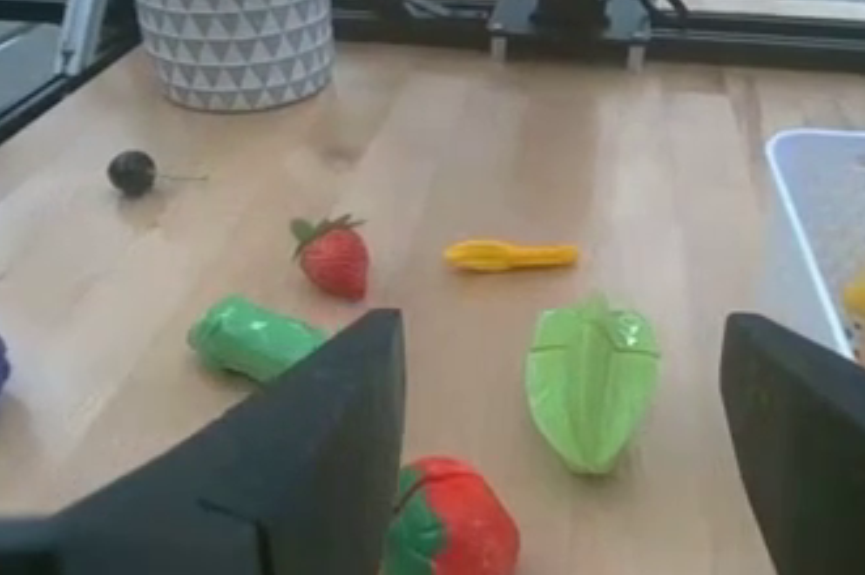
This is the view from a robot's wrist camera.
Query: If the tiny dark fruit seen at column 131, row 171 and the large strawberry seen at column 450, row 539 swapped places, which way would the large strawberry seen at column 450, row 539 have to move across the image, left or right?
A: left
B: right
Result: A: left
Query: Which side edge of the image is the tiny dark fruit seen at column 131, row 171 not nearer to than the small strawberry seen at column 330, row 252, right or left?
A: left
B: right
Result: B: right
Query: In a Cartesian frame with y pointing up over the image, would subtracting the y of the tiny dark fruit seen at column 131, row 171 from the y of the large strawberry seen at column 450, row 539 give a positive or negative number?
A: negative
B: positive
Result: A: negative
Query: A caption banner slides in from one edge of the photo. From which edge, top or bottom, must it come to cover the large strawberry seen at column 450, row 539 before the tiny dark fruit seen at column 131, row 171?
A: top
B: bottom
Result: B: bottom
